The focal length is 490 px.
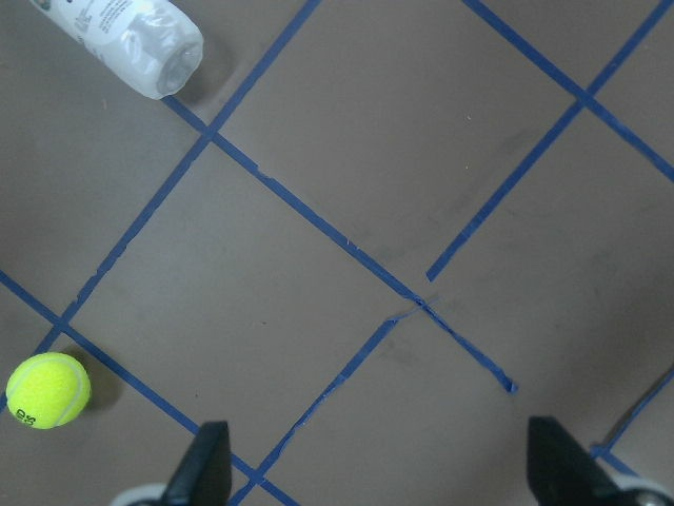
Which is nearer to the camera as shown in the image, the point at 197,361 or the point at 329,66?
the point at 329,66

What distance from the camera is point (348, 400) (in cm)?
47.7

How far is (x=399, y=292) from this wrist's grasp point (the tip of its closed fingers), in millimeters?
307

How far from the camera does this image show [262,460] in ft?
1.602

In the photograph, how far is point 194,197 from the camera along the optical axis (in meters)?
0.461

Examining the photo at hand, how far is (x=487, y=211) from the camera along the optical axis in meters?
0.452

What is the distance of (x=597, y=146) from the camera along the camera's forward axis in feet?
1.448

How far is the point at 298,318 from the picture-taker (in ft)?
1.542

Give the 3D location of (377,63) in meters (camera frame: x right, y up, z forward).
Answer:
(0.035, 0.172, 0.440)

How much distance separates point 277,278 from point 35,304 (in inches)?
9.50

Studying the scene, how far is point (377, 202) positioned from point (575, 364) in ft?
0.798

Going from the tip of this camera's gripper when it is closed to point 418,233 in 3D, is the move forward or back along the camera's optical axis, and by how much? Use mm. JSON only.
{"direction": "forward", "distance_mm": 296}

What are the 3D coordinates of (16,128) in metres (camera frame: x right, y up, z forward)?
(-0.304, 0.120, 0.459)

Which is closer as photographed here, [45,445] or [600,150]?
[600,150]

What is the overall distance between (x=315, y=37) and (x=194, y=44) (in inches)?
4.23

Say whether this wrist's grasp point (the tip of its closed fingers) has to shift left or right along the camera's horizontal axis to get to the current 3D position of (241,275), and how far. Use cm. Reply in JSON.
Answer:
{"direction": "left", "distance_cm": 10.4}

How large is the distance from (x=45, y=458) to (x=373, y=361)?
1.146 feet

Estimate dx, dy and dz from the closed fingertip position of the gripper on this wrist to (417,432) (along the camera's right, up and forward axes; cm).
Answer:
(6.6, -11.7, 31.8)

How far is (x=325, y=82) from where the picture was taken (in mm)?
444

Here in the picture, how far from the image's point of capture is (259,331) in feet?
1.552

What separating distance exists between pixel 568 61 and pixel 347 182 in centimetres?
22.4

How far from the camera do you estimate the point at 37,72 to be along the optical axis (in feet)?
1.485

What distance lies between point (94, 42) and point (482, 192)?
1.149 ft

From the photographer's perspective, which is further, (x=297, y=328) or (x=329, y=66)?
(x=297, y=328)

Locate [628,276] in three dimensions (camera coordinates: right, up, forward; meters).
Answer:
(0.270, -0.020, 0.454)
